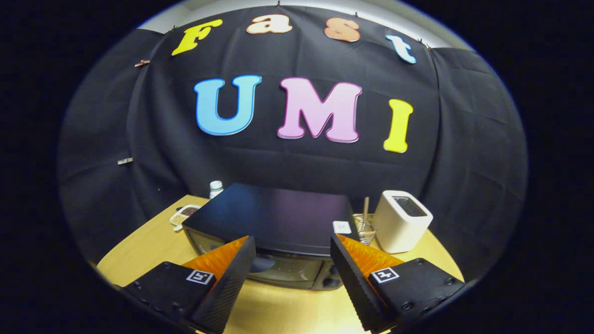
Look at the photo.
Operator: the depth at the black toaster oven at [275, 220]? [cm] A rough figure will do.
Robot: Roughly 28 centimetres.
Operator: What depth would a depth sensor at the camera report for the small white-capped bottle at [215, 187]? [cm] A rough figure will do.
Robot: It's roughly 49 centimetres from the lens.
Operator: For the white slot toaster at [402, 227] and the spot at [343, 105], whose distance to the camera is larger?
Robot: It's the spot at [343, 105].
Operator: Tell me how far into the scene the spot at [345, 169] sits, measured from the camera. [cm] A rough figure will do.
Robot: I'd say 78 centimetres.
